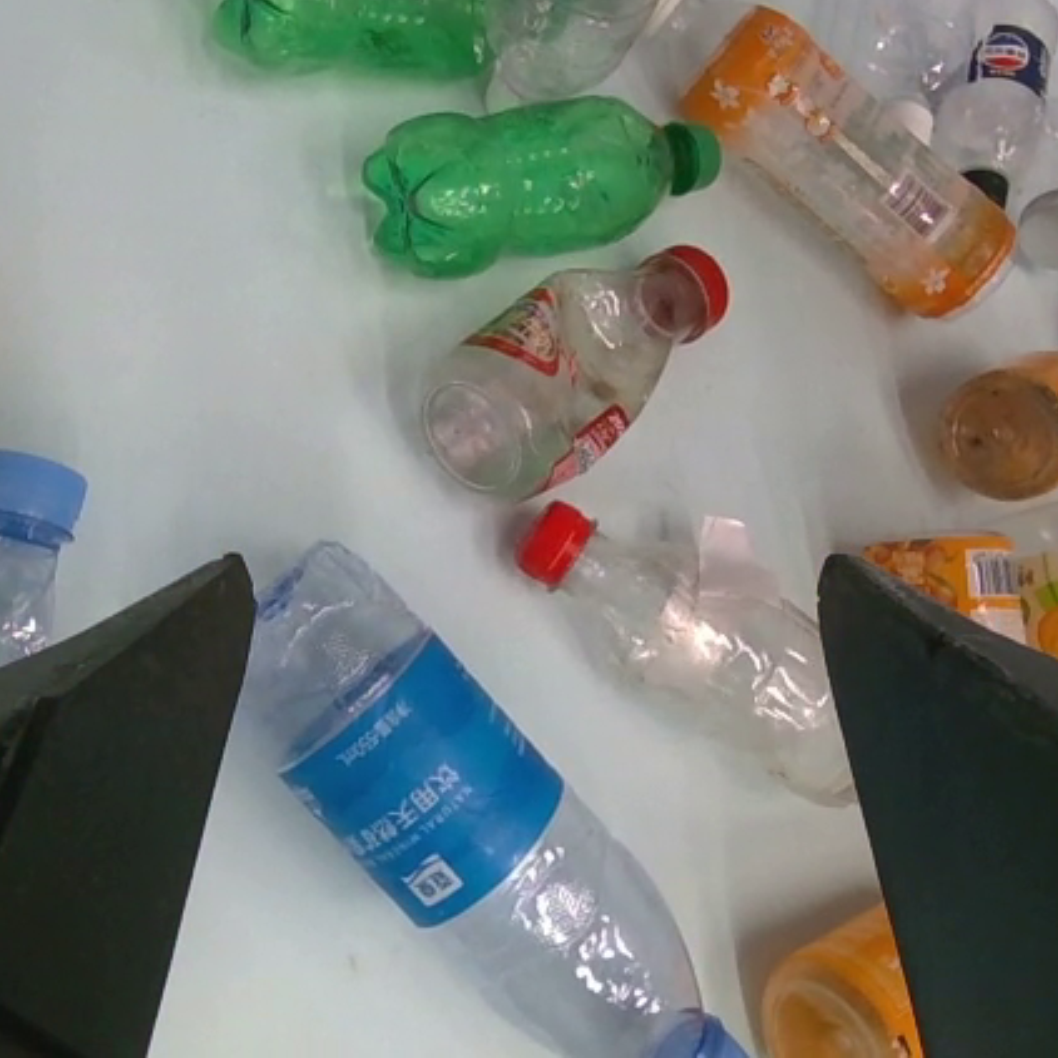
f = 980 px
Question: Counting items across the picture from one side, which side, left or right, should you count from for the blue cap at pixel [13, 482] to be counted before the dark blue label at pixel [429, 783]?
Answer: Left.

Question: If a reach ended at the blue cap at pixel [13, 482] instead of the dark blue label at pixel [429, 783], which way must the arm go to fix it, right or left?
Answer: Right.

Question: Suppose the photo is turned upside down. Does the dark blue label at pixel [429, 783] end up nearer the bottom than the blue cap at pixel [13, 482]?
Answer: No.

